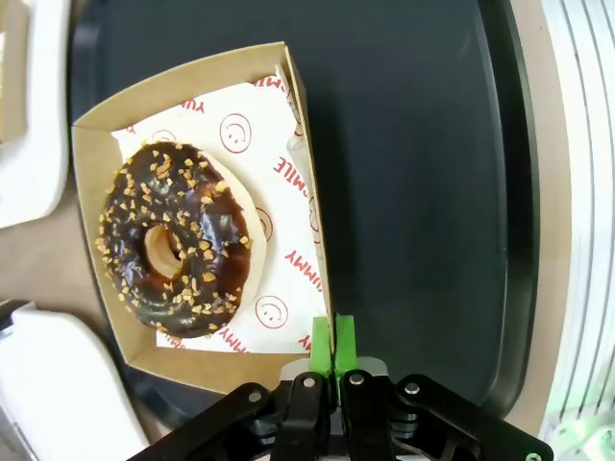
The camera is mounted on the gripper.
Q1. Depth check: which is nearer the camera, the brown cardboard holder at <94, 187> or the spot at pixel <508, 425>?
A1. spot at pixel <508, 425>

Q2. Estimate the distance from the camera to the spot at pixel <455, 283>. Give it in cm. No need to be exact. Digits only.
A2. 17

Q3. From this vantage point, how far off is the spot at pixel <568, 230> (cm)? No need to be exact. Digits only.
A3. 15

